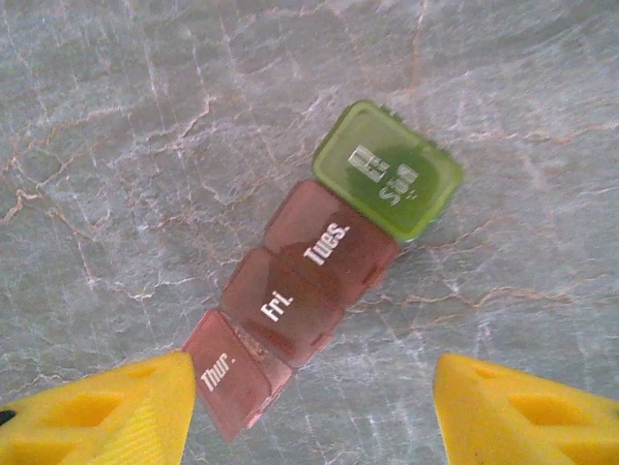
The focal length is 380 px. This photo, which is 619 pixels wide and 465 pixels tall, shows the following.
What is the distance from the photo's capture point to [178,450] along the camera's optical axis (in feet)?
0.276

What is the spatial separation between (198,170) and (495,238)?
117 mm

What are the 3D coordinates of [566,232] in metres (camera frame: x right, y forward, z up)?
(0.086, 0.127, -0.001)

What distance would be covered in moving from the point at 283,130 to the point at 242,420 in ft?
0.340

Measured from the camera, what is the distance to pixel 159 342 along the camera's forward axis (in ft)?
0.559

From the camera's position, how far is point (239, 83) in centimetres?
14.6

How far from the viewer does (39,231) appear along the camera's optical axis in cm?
17.8

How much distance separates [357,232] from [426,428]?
8.7 centimetres

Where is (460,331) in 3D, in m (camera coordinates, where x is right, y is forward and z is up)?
(0.055, 0.139, -0.038)

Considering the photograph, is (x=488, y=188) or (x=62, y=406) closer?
(x=62, y=406)

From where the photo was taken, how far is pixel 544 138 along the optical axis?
0.125 metres

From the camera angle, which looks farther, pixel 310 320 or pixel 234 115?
pixel 234 115

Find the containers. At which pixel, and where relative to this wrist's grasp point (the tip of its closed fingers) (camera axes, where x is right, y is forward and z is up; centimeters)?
[319, 272], offset (0.2, 3.1, 2.1)

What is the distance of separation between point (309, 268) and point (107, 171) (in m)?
0.105

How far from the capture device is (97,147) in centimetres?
16.4

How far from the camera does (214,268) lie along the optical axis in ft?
0.521

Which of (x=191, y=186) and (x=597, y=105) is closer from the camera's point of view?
(x=597, y=105)

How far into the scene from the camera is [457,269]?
0.448 ft
